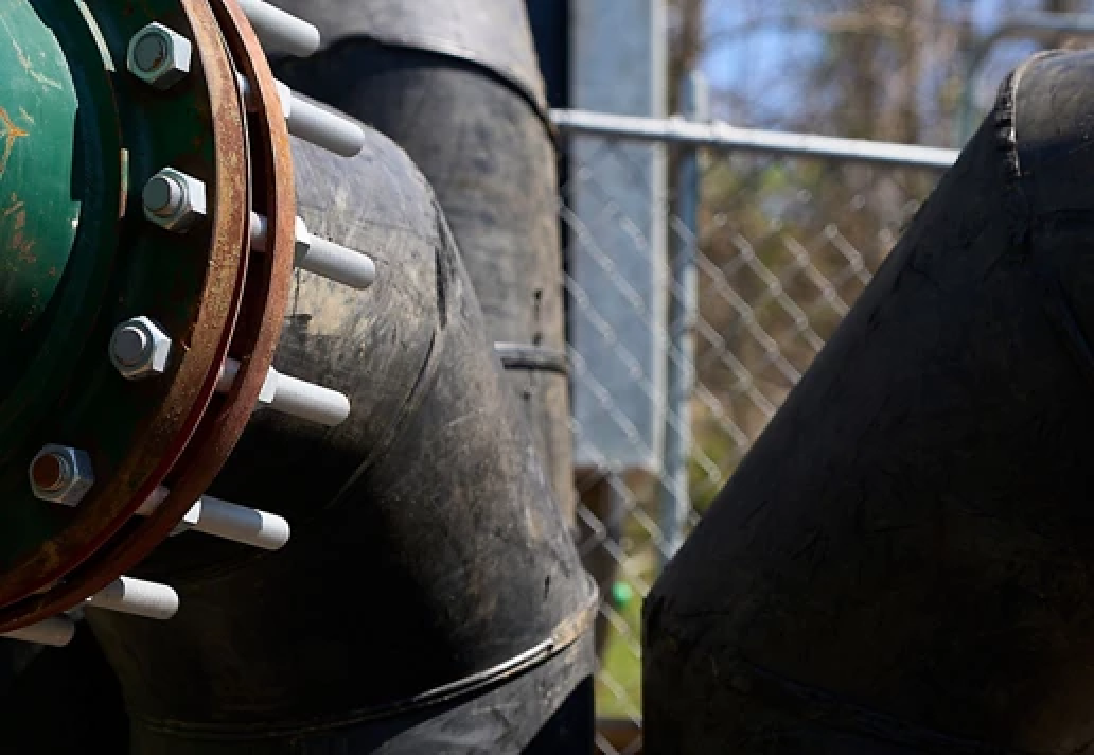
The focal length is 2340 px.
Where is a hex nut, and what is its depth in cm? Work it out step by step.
Position in the image: (160, 56)
Endpoints: (130, 41), (189, 71)
Span in pixels = sqrt((189 - 130)**2 + (71 - 41)**2) = 66 px
Physical span ~ 4.2 cm
Depth = focal length * physical span / span in pixels = 2340 * 4.2 / 66 = 148.9 cm
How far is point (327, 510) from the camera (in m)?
1.704
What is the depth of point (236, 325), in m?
1.494
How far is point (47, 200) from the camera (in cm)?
148.0
